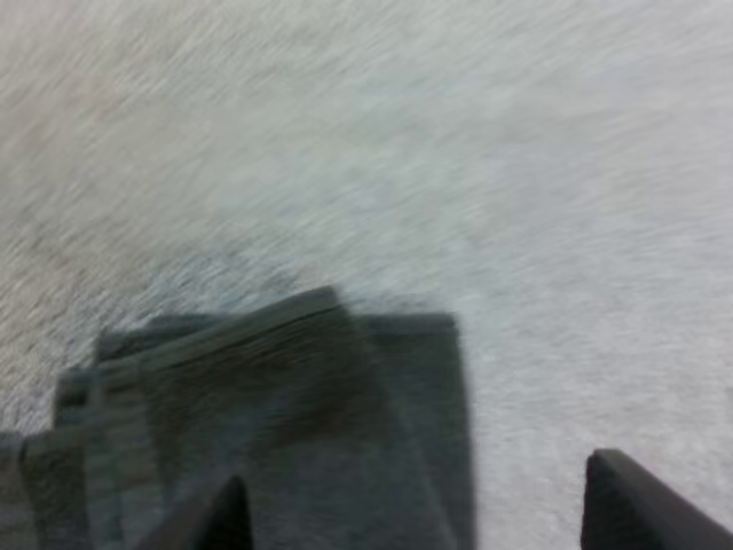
the spot at pixel (x=499, y=515) range from camera	26.2cm
the spot at pixel (x=543, y=319) camera range	26.2cm
the spot at pixel (x=163, y=321) depth estimate	25.4cm
closer: the spot at pixel (x=495, y=126) or the spot at pixel (x=125, y=512)	the spot at pixel (x=125, y=512)
